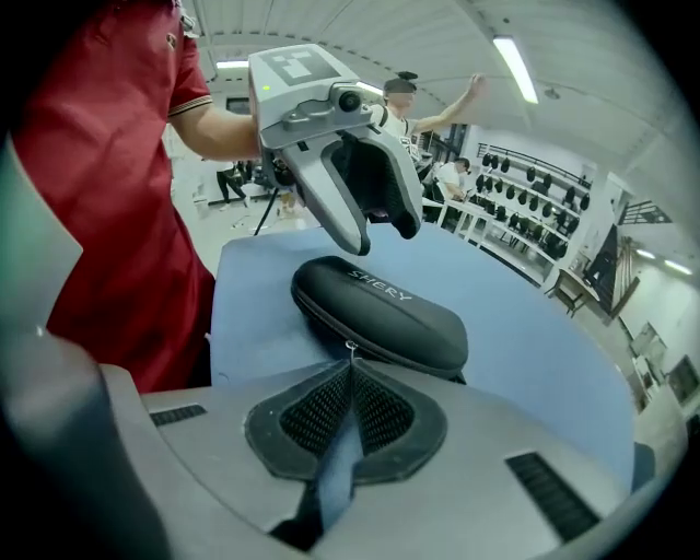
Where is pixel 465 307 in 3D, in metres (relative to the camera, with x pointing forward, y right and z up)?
(0.213, 0.167, -0.043)

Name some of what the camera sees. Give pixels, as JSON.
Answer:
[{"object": "case", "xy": [383, 311]}]

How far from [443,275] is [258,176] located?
478.3 cm

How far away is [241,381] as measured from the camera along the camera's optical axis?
12.1cm

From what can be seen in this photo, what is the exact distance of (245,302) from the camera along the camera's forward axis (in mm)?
177

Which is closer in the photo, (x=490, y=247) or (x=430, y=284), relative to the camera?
(x=430, y=284)

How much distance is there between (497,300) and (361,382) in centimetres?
29.7

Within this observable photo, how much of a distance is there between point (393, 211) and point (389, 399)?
125mm

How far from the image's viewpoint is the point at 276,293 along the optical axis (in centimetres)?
19.6

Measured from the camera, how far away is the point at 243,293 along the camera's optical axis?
187 mm

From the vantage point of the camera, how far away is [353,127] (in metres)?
0.108

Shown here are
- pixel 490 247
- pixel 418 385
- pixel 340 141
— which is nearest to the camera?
pixel 418 385

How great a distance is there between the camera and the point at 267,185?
3529 millimetres

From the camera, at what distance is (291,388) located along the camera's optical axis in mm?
65

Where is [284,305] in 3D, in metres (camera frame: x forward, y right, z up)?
(0.183, -0.077, -0.032)

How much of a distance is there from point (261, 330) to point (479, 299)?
317 millimetres

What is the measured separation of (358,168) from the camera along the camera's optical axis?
0.434 ft

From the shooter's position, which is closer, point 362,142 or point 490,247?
point 362,142
